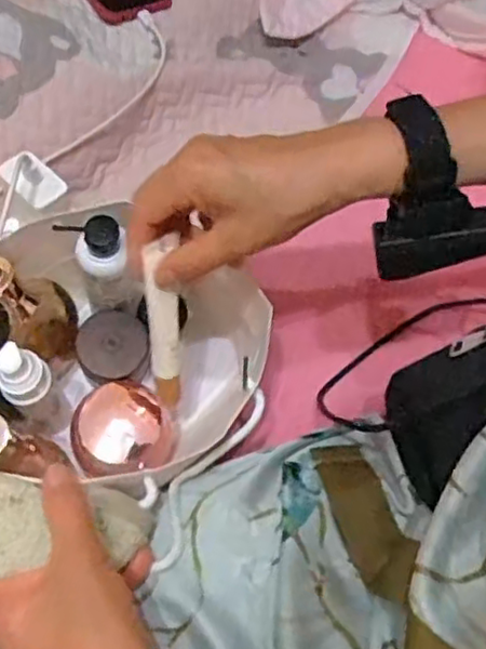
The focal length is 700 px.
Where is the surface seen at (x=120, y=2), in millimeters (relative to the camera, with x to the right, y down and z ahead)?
(-114, -300, 628)

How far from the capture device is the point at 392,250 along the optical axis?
0.379m

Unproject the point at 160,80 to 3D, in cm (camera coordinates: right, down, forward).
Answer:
(-7.5, -22.2, 61.8)

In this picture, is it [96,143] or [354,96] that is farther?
[354,96]

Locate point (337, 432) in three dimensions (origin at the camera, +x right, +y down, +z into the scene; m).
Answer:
(0.062, 0.070, 0.466)

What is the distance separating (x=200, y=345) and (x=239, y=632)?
0.732 feet

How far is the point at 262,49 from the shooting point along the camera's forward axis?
68.7 cm

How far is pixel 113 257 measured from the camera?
457 mm

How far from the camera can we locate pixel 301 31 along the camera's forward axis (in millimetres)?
706

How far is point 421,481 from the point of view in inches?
16.04

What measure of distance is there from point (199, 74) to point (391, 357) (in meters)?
0.313

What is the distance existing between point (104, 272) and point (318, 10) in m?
0.429

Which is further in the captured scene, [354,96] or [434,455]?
[354,96]

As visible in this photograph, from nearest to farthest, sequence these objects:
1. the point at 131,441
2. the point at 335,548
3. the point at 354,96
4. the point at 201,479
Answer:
the point at 335,548, the point at 201,479, the point at 131,441, the point at 354,96

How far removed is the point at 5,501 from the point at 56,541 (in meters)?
0.039

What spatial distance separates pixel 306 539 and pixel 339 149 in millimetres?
218

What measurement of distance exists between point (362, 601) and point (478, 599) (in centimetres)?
8.8

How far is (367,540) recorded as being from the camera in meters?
0.405

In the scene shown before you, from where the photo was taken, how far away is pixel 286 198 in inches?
14.38

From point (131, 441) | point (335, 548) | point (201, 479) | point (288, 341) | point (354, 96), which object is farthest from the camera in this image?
point (354, 96)

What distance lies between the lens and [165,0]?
63.2cm

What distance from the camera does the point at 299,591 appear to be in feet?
1.297

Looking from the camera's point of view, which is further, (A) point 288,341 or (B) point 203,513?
(A) point 288,341
